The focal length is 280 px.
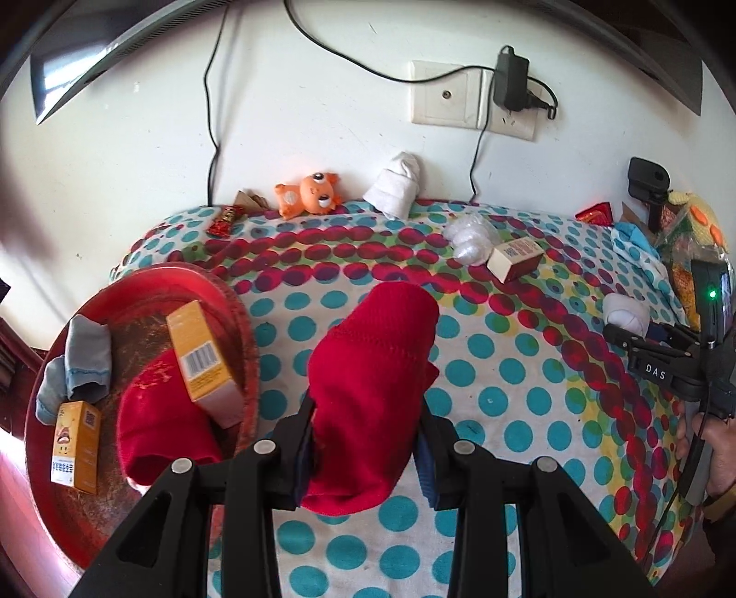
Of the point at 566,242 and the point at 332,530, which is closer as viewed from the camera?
the point at 332,530

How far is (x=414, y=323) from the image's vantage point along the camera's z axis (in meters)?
0.10

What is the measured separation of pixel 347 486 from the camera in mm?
79

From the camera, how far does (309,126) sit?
0.952 ft

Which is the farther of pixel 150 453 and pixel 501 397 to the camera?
pixel 501 397

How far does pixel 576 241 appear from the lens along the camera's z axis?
321mm

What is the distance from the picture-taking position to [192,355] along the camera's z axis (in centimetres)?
16.2

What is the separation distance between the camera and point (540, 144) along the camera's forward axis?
282mm

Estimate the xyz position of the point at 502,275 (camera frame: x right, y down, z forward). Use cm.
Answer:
(14.2, -4.2, 26.3)

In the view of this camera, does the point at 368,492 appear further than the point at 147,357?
No

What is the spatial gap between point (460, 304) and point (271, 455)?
0.727 feet

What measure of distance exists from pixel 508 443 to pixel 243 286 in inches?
11.11

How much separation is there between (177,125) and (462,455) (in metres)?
0.46

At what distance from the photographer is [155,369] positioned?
0.16 metres

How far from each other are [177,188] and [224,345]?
0.30 m

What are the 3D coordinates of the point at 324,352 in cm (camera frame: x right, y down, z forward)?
(-1.4, 1.3, 10.1)

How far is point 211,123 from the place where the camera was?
268 millimetres

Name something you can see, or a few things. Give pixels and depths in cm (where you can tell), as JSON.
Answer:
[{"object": "power adapter", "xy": [508, 76]}, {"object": "rolled red sock", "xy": [373, 382], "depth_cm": 8.9}, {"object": "rolled grey-blue sock", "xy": [78, 364]}, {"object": "tall orange box", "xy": [203, 359], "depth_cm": 16.0}, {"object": "round red tray", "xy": [69, 497]}, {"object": "counter", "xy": [506, 368], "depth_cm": 20.7}]
